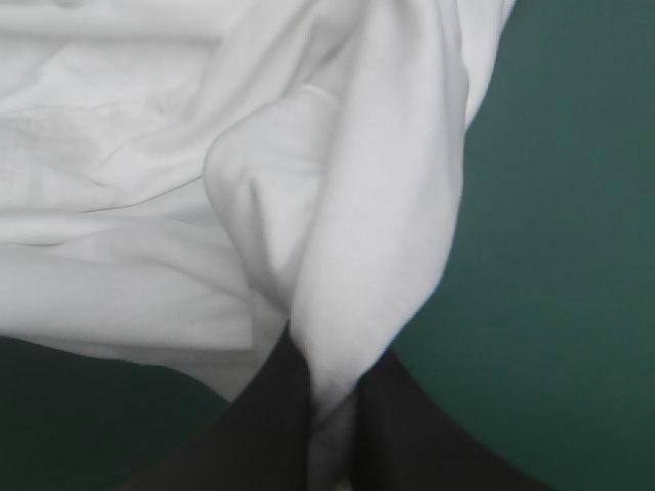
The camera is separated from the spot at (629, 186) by 9.9 inches.
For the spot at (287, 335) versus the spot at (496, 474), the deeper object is the spot at (287, 335).
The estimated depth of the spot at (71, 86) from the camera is 9.7 inches.
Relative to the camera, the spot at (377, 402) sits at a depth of 3.2 inches.
